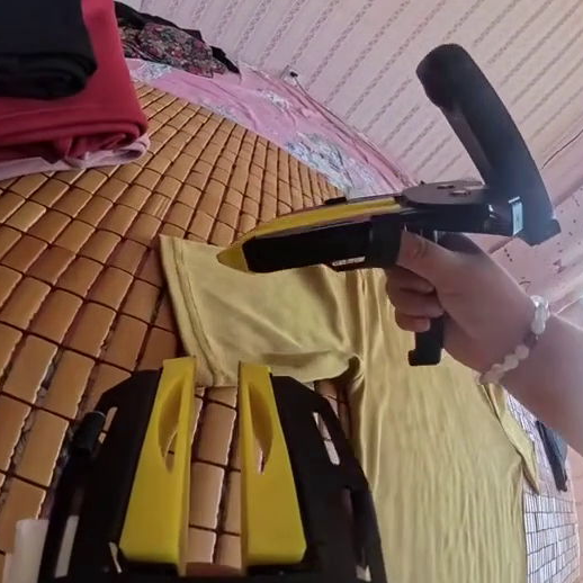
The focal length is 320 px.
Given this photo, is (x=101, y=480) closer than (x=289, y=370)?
Yes

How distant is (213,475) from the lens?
163 millimetres

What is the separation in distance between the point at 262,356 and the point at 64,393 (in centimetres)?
14.8

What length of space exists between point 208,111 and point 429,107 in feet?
4.896

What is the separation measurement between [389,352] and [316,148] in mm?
627

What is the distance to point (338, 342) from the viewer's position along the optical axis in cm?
31.8

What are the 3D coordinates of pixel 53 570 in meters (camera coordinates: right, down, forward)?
(-0.046, 0.055, 0.034)

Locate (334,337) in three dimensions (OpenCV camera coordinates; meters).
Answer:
(0.044, 0.045, 0.321)

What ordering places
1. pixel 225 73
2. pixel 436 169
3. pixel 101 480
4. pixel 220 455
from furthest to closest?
pixel 436 169 → pixel 225 73 → pixel 220 455 → pixel 101 480

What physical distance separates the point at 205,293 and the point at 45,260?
12.7cm

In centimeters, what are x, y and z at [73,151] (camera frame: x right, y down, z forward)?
(-16.2, -12.1, 20.3)

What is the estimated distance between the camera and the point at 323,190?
1.972 feet

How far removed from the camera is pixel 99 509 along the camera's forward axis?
5.0cm

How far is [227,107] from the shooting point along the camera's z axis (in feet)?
2.103

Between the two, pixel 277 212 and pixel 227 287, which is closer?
pixel 227 287

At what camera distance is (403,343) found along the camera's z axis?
1.350ft

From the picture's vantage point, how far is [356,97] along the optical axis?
1541 mm

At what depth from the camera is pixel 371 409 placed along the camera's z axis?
11.40 inches

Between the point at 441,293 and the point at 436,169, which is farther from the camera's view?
the point at 436,169

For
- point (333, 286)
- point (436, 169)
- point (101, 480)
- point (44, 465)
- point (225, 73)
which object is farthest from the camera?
point (436, 169)

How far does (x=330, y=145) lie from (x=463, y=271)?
0.872 m

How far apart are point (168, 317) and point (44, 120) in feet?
0.586

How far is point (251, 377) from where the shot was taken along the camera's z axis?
10.6 centimetres
